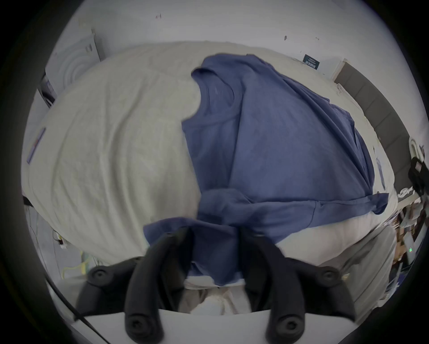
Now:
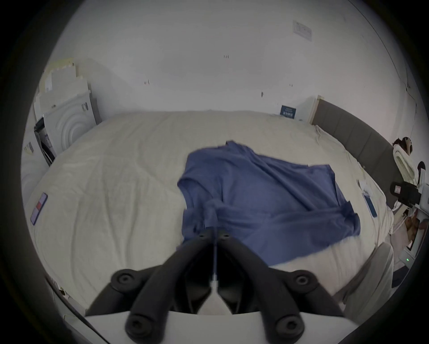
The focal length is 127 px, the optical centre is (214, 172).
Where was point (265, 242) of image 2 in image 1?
[292, 137]
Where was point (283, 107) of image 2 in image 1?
[306, 56]
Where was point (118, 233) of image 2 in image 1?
[113, 120]
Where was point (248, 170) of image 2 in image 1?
[270, 78]
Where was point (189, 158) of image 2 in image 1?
[206, 59]
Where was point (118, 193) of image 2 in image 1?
[122, 90]
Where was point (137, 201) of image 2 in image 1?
[143, 91]
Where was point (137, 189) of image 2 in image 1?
[144, 83]
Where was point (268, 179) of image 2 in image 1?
[290, 91]
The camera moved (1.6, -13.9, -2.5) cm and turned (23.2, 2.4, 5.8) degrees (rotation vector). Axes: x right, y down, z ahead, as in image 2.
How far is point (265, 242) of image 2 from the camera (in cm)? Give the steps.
Match in image 1: (292, 137)
Lens distortion: too large to triangulate
Depth ≈ 22.6 cm
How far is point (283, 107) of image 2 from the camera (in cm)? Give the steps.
Match in image 1: (306, 56)
Lens distortion: too large to triangulate
Depth ≈ 98.5 cm
